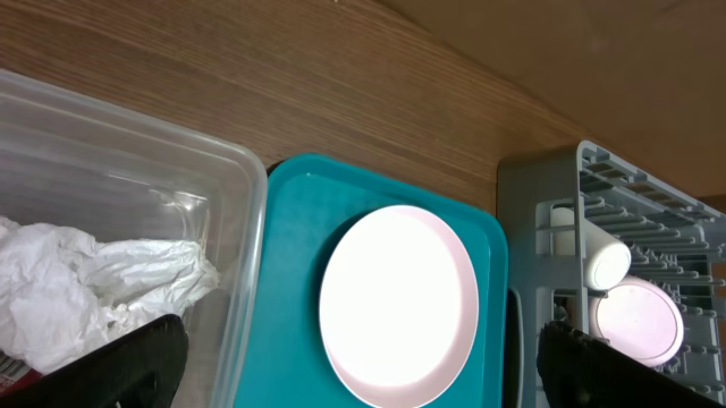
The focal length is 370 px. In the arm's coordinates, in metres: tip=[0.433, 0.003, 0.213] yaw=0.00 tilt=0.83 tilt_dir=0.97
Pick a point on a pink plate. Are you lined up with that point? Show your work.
Pink plate: at (399, 296)
Where the gripper would land if lowered straight down: (243, 305)
Gap right in the image: about 0.177 m
Gap up in the image: about -0.001 m
Image right, in the arm's axes = (cos(yaw), sin(yaw)) = (cos(0.00), sin(0.00)) = (1.000, 0.000)
Image up, in the arm's axes = (-sin(yaw), cos(yaw)) = (0.000, 1.000)
Move = gap right * image right + gap up * image up = 0.177 * (1.000, 0.000) + (-0.001) * (0.000, 1.000) = (0.177, -0.001) m
Target = tip + move = (0.433, 0.003) + (0.177, -0.001) = (0.610, 0.002) m
Length of the move = sqrt(0.177^2 + (-0.001)^2) = 0.177 m
Lined up (within 0.02 m)? 0.177 >= 0.02, so no
